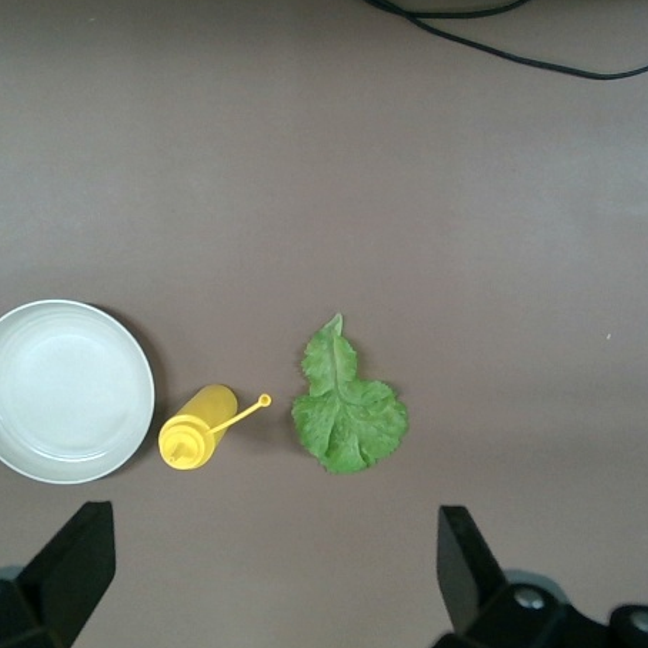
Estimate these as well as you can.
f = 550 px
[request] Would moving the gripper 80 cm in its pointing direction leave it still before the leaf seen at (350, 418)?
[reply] no
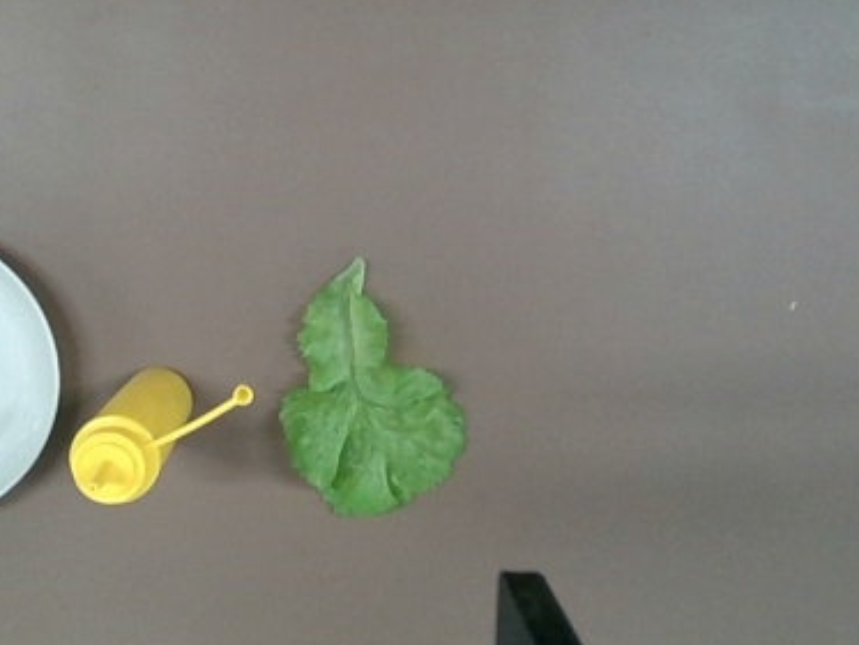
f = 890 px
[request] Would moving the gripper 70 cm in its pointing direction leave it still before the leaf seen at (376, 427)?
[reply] no
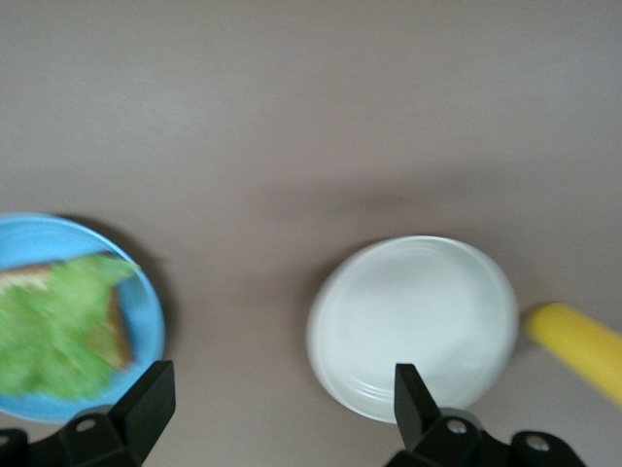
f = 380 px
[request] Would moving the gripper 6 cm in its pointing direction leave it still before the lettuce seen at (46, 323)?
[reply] yes
